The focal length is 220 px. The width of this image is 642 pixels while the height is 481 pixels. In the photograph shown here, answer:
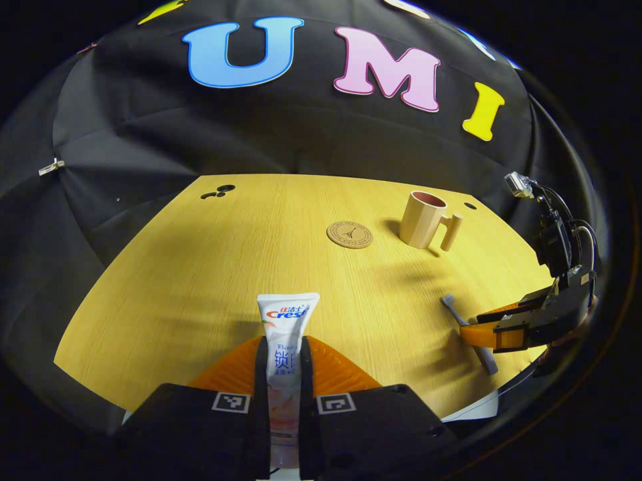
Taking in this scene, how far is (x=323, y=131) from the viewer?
0.567 metres

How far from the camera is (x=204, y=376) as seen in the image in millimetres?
69

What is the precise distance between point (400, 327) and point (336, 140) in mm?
591

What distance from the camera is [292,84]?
1.403 feet

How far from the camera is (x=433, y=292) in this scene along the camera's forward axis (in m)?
0.315

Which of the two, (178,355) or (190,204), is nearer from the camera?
(178,355)

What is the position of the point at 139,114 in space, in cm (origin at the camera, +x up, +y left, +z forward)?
(44.2, 50.8, 34.7)

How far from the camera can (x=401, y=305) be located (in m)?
0.290

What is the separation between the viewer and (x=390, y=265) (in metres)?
0.367

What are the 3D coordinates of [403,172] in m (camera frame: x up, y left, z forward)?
(0.277, -0.305, 0.699)

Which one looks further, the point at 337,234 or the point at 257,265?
the point at 337,234

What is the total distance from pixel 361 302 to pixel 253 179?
0.572 meters

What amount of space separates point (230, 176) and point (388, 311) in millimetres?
676

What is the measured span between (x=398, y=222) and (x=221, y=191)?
0.499m

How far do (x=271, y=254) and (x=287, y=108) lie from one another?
469 mm

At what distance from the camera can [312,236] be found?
421mm

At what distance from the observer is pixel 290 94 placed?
1.488ft

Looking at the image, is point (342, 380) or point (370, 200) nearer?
point (342, 380)

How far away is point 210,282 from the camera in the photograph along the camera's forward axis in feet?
0.936

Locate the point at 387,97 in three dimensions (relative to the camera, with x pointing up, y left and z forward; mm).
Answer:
(480, -221, 481)

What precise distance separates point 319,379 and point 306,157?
0.675 meters

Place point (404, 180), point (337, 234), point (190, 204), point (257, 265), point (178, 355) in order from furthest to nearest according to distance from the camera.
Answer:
1. point (404, 180)
2. point (190, 204)
3. point (337, 234)
4. point (257, 265)
5. point (178, 355)

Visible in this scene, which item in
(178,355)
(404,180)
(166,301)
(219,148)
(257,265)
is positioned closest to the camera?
(178,355)
